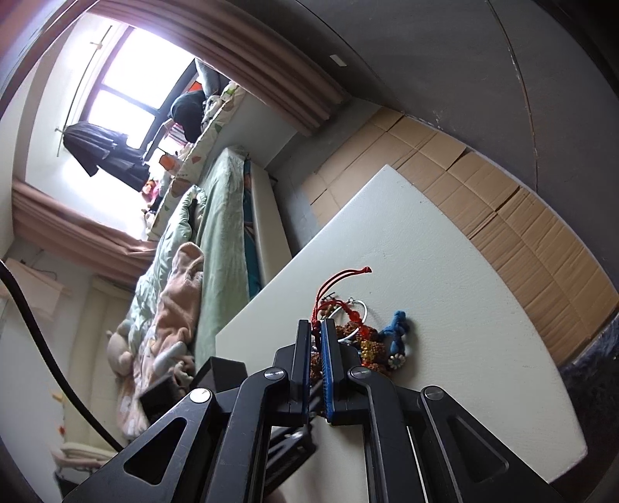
Prompt: What is the distance between the camera and pixel (223,415) in cm? Tell me briefly.
Response: That's 6.1 centimeters.

Prompt: Pixel (156,353) vs pixel (284,178): is the first one nearer the camera? (yes/no)
Response: Yes

Prompt: Looking at this photo, what's the depth of pixel (430,314) in cm? Tell me briefly.
Response: The depth is 17.3 centimeters.

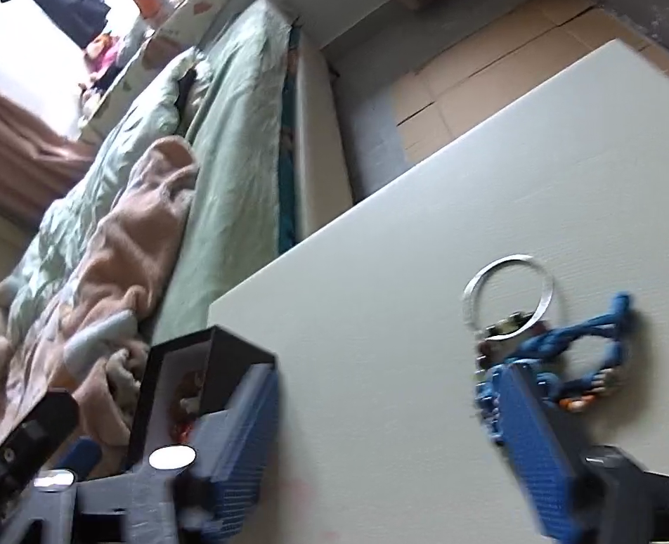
Prompt: What is the distance between the camera and pixel (510,312) in cm? Tell me briefly.
Response: That's 21.1 centimeters.

Prompt: Pixel (366,74) vs pixel (110,363): is the first one nearer the camera? (yes/no)
Response: No

Prompt: Looking at this photo, what's the depth of pixel (663,351) in cm? Tell me briefly.
Response: The depth is 14.5 centimeters.

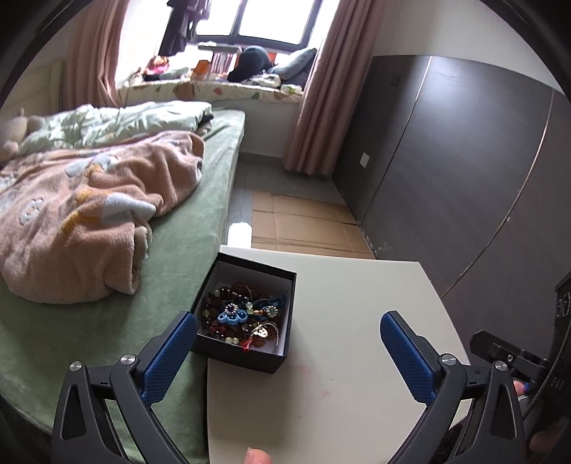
Prompt: What is the distance between the camera and pixel (121,241) in cm? Tell me briefly.
Response: That's 22.0 centimeters.

Prompt: Pixel (312,93) vs pixel (393,193): is the first one nearer the camera? (yes/no)
Response: No

Prompt: Looking at this photo, what's the depth of pixel (168,209) in cm? Tell me briefly.
Response: The depth is 36.9 centimeters.

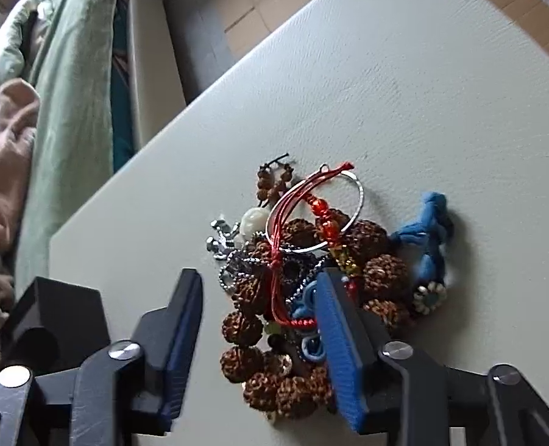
Prompt: What is the distance between the camera and pixel (25,194) in cm? Tell me briefly.
Response: That's 45.8 centimeters.

Prompt: Pixel (488,98) vs pixel (178,311): is the first one nearer the camera? (yes/no)
Response: No

Prompt: Looking at this photo, what's the depth of pixel (42,388) in cm? Tell me briefly.
Response: The depth is 6.9 centimeters.

